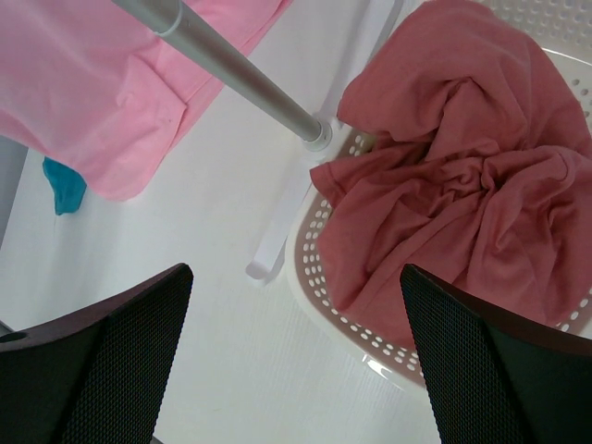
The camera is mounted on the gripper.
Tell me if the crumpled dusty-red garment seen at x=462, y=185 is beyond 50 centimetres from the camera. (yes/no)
no

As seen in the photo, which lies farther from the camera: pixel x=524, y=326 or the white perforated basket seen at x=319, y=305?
the white perforated basket seen at x=319, y=305

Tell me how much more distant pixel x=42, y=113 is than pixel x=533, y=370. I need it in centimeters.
approximately 42.2 centimetres

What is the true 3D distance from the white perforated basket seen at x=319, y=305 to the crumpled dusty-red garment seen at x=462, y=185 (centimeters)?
approximately 15.9 centimetres

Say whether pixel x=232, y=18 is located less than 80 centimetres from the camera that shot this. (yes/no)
yes

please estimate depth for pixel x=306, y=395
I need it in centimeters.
approximately 41.5 centimetres

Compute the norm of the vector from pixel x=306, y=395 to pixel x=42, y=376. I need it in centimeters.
approximately 39.3 centimetres

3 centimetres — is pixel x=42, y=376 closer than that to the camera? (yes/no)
no

